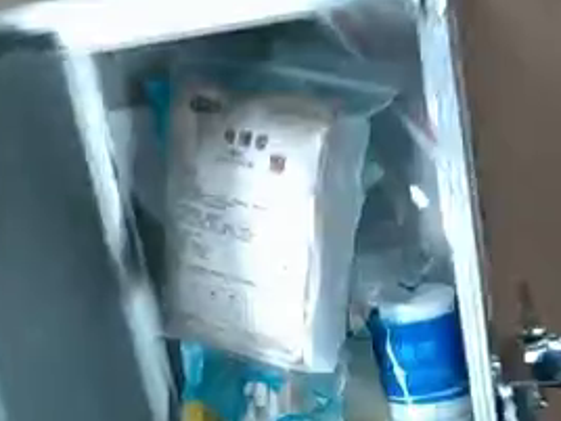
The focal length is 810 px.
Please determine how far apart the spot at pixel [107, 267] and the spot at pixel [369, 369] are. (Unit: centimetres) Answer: 11.7cm
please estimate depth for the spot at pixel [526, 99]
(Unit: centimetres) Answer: 30.5cm
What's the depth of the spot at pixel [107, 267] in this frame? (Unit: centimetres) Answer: 34.2cm
